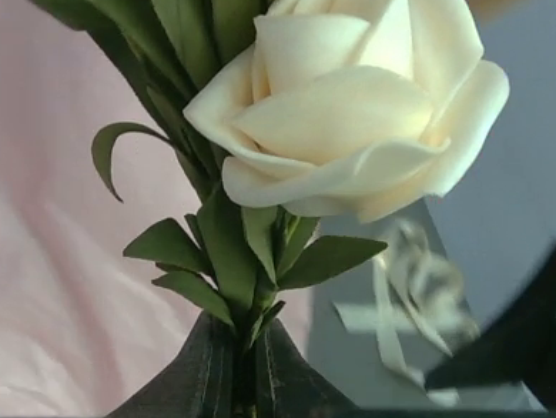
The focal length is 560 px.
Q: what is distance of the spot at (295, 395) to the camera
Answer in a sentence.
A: The distance from the camera to the spot at (295, 395) is 0.086 m.
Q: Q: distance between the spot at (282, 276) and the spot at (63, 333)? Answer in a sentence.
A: The vector from the spot at (282, 276) to the spot at (63, 333) has a length of 0.285 m.
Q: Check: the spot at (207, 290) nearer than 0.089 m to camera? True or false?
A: False.
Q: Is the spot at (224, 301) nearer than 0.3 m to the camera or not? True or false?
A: True.
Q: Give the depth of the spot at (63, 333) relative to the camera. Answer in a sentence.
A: The depth of the spot at (63, 333) is 0.361 m.
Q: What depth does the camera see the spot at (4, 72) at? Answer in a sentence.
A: Looking through the camera, the spot at (4, 72) is about 0.403 m away.
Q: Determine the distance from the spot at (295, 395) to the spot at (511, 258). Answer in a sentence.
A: Measured point to point, the spot at (295, 395) and the spot at (511, 258) are 0.825 m apart.
